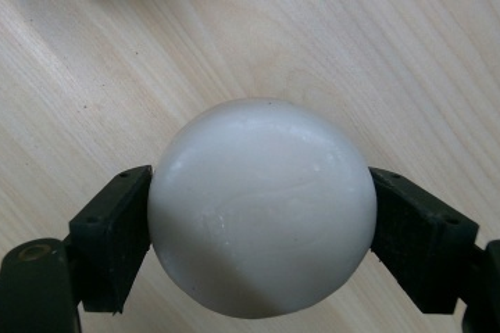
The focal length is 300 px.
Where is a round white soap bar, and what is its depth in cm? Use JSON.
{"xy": [261, 196], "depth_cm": 7.0}
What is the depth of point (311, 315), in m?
0.195
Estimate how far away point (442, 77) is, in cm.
16.8
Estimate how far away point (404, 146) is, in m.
0.175
